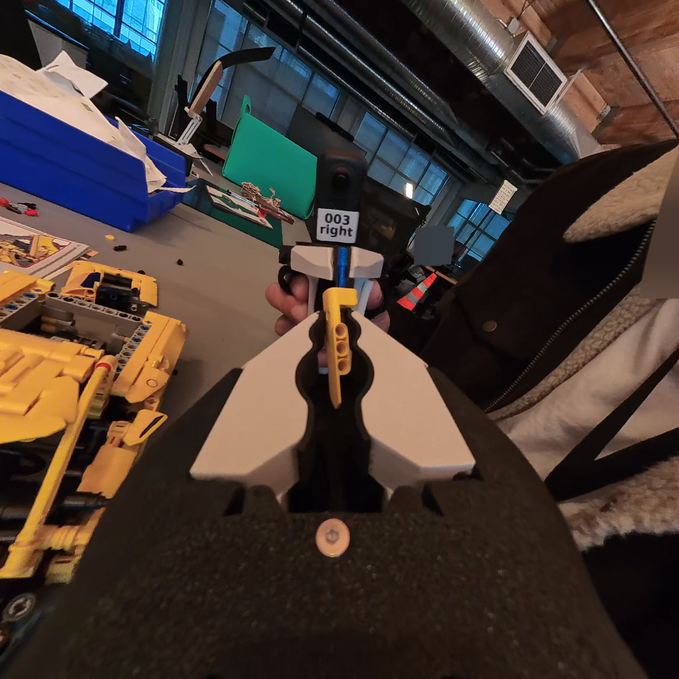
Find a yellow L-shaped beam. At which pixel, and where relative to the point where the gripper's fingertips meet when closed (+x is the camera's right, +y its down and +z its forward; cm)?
(338, 341), offset (-0.1, 1.5, -2.5)

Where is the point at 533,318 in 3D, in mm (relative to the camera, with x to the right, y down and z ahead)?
(192, -20, 282)

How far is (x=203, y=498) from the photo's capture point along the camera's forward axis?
0.059m

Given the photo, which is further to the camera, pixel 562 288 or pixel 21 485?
pixel 562 288

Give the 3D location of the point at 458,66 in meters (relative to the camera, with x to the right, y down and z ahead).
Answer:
(1.640, -3.759, 3.925)

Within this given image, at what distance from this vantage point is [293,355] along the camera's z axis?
10.0 centimetres

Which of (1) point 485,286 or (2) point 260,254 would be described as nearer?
(1) point 485,286

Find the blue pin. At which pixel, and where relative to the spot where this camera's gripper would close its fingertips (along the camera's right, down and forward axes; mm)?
(341,270), offset (1, -20, -11)

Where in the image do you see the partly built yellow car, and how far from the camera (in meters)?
(69, 371), 0.131 meters

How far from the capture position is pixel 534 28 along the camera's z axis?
321.2cm

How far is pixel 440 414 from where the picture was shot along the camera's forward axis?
0.078 metres

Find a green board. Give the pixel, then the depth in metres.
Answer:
(268, 165), 1.207 metres

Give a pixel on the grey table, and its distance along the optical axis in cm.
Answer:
(227, 257), 51.5 cm

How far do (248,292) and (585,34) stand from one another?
478.4cm

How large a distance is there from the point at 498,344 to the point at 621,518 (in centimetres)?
17.0

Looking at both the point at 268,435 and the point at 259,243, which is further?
the point at 259,243

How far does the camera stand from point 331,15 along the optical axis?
13.214 ft

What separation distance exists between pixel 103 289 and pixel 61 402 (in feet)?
0.591

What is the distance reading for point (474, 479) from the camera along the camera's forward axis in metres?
0.063

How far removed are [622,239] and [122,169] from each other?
54.3 cm

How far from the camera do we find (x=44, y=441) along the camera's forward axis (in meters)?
0.141

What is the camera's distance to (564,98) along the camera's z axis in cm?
334.5

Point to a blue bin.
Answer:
(69,161)
